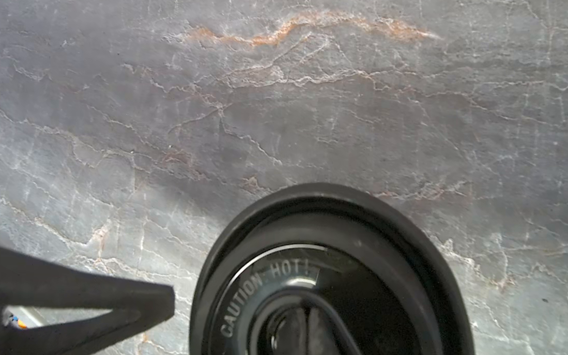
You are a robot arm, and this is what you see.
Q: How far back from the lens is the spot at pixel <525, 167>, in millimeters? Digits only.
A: 184
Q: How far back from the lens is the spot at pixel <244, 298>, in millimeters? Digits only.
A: 105
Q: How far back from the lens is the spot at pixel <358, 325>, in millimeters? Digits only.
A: 96
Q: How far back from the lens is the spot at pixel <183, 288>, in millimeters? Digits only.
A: 261
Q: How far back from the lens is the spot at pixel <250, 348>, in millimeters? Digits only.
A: 103
